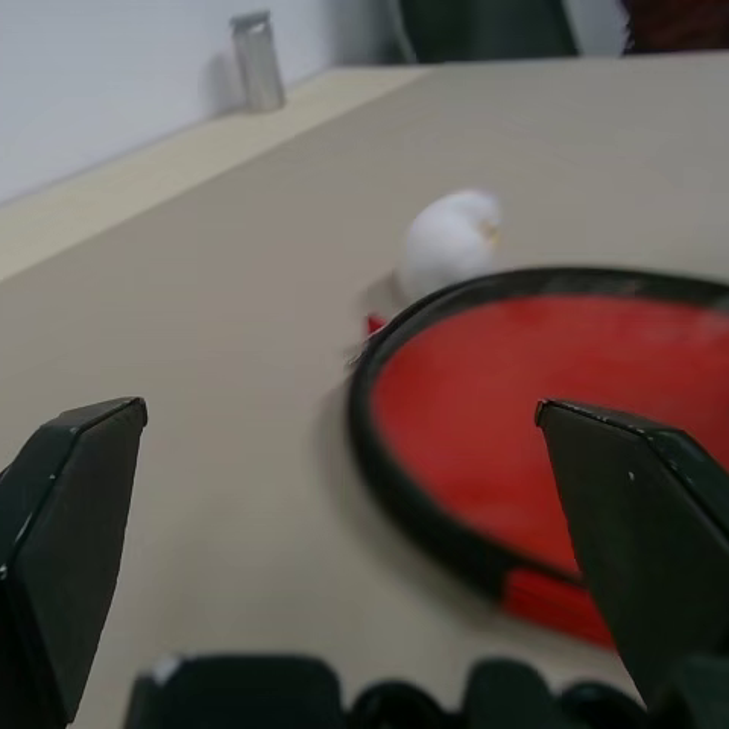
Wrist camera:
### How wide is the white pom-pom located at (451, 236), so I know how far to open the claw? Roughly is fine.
51 mm

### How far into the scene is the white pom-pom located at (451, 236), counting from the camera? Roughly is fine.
293 mm

